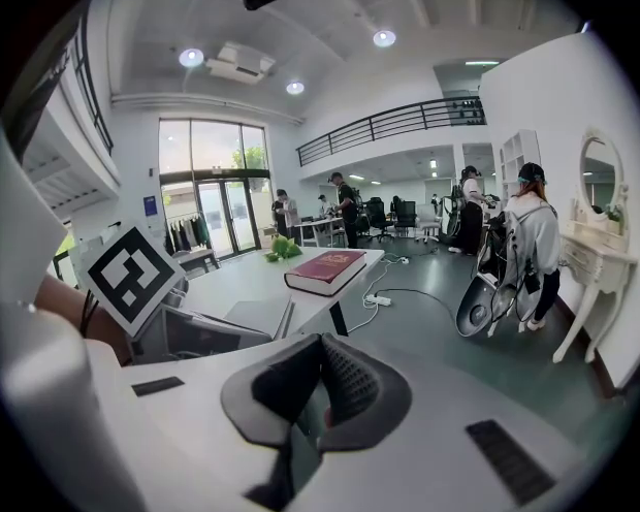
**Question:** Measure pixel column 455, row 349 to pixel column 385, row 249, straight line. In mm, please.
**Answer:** roughly 2698 mm

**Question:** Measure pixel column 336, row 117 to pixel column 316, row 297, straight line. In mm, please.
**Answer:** roughly 6418 mm

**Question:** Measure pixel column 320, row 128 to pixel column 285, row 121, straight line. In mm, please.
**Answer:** roughly 1578 mm

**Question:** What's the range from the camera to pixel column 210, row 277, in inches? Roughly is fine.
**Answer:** roughly 26 in

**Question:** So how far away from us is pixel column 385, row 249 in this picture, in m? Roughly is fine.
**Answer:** roughly 3.36 m

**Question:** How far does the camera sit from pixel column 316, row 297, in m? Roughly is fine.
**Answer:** roughly 0.38 m

